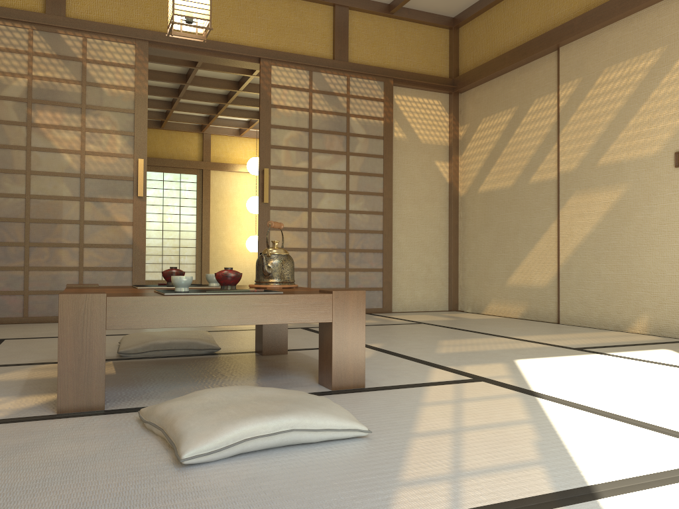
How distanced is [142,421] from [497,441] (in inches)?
37.8

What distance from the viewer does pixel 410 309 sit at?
5828 millimetres

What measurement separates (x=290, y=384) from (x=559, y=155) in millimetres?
3469

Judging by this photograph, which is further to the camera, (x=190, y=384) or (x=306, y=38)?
(x=306, y=38)

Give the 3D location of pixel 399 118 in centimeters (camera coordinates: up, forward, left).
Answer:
(135, 582, -59)

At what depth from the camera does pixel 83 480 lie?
1.19 meters

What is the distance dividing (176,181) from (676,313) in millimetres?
8795

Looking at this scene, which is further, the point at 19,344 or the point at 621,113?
the point at 621,113

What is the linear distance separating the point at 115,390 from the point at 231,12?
4.06m

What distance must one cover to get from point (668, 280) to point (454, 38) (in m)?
3.36

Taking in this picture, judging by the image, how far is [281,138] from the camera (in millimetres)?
5215

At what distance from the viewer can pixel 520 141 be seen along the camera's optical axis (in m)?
5.20

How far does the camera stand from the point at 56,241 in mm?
4481

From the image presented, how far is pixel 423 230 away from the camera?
590cm

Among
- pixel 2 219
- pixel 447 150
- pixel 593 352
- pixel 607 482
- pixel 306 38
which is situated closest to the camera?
pixel 607 482

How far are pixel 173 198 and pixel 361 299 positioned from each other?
30.2ft

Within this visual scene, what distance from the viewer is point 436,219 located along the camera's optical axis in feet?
19.6

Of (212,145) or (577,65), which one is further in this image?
(212,145)

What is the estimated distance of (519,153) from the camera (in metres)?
5.21

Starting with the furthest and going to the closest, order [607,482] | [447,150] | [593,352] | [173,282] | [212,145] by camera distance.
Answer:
[212,145] → [447,150] → [593,352] → [173,282] → [607,482]

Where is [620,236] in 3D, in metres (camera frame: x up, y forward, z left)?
(0.13, 4.19, -2.00)

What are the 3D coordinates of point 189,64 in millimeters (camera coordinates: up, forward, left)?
(2351, 7278, 1859)

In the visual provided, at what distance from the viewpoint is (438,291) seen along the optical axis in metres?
5.96
